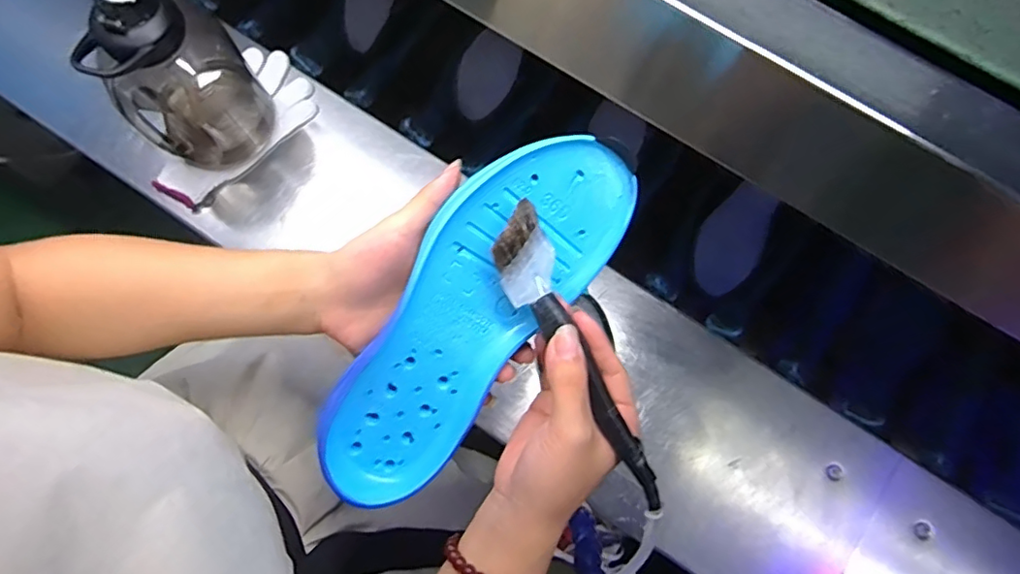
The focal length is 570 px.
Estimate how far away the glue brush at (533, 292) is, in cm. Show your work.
Opposite edges: (514, 207), (651, 516)
True size parallel to the image plane ≈ 18.5 cm
Size in the image = √((651 - 514)² + (516 - 207)²) = 338 px
Distance from the camera = focal length · true size / size in the image = 570 · 18.5 / 338 = 31.2 cm
